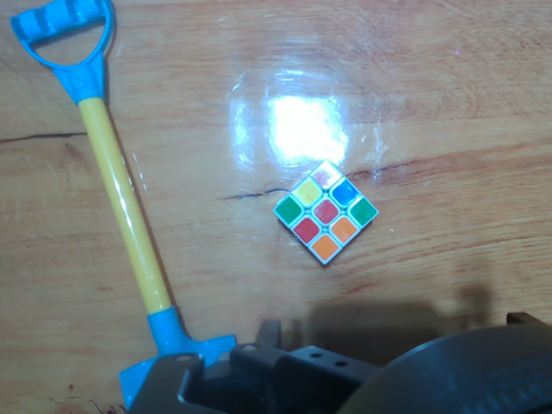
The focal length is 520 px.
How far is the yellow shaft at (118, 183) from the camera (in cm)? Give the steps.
Real span ~ 17.3 cm
Edges: (90, 97), (160, 309)
Span in pixels = sqrt((160 - 90)**2 + (309 - 97)**2) = 223 px
Depth = focal length * real span / span in pixels = 520 * 17.3 / 223 = 40.3 cm
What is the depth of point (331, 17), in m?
0.43
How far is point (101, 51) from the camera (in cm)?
41.3
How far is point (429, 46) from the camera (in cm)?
42.5
